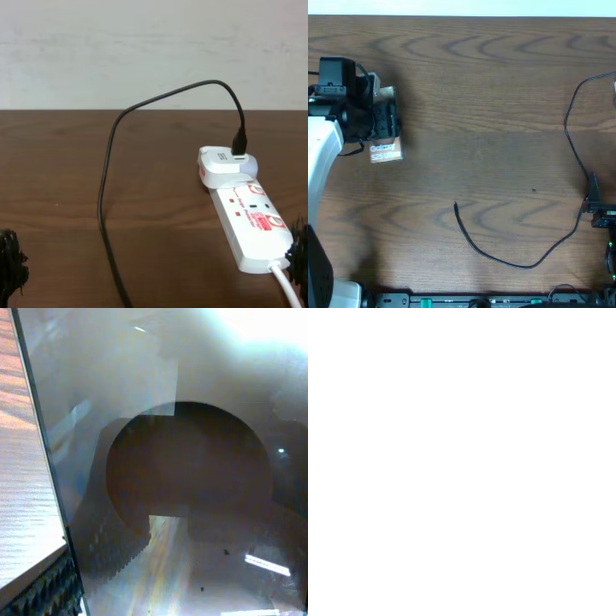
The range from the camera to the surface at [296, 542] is 7.6 cm.
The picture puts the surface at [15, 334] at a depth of 19.2 cm.
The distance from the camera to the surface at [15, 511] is 20.4 cm.
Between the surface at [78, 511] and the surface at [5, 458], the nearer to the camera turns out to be the surface at [78, 511].
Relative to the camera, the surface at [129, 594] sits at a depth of 8.7 cm.
